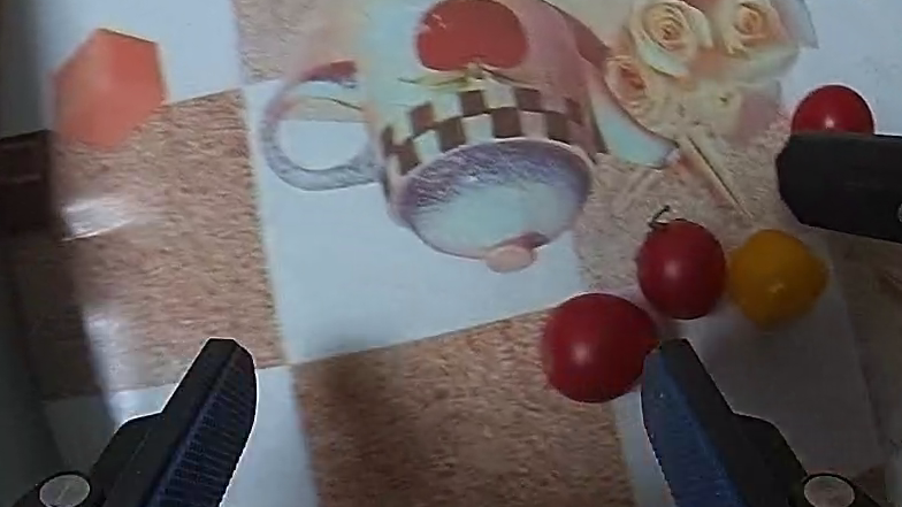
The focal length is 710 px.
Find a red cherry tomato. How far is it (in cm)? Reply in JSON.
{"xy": [597, 337], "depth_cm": 13.2}
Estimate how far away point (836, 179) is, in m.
0.119
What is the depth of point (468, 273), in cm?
15.2
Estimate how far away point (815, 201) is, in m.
0.126
